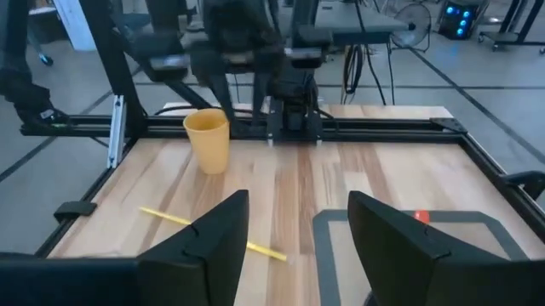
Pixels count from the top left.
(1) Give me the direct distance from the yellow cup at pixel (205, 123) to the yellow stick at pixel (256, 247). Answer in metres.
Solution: 0.249 metres
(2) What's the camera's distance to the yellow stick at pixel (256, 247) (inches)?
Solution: 15.8 inches
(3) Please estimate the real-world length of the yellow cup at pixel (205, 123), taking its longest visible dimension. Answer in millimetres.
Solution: 124 millimetres
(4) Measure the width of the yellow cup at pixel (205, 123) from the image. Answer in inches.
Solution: 2.7 inches
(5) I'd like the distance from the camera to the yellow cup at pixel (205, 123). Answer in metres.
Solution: 0.519 metres
